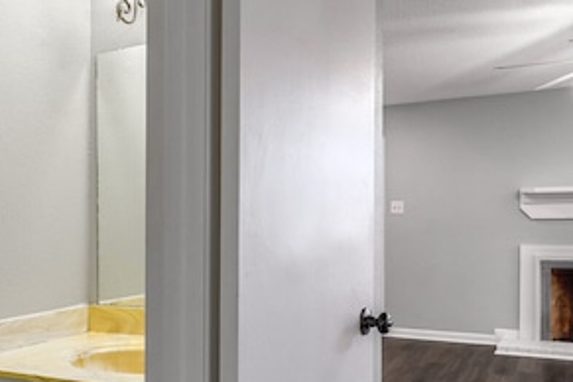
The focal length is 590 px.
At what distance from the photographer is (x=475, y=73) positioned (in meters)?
5.05

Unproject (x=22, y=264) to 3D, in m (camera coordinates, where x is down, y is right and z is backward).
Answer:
(0.26, -0.90, -2.02)

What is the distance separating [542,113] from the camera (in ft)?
18.4

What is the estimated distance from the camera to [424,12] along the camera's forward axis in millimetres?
3619

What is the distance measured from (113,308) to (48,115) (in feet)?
2.44

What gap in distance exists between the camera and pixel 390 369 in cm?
474

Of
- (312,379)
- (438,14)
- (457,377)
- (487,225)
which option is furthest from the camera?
(487,225)

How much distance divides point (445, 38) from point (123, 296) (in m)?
2.91

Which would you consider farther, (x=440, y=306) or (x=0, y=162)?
(x=440, y=306)

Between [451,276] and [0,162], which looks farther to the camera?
[451,276]

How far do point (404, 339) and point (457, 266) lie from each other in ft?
2.98

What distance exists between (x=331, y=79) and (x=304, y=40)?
0.53 feet

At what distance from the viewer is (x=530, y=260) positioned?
552 cm

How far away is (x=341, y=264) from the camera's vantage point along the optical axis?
136 cm

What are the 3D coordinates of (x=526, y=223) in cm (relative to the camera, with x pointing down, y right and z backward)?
(32, 227, -560)

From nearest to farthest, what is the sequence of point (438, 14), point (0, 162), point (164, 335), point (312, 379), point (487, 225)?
point (164, 335)
point (312, 379)
point (0, 162)
point (438, 14)
point (487, 225)

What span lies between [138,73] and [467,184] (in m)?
4.35

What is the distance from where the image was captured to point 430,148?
6.07 meters

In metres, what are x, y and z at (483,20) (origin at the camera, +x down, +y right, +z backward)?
(-1.04, 1.22, -3.74)

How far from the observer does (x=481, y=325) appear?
5.69 meters

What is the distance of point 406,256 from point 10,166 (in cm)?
471

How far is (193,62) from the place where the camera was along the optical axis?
3.31 ft
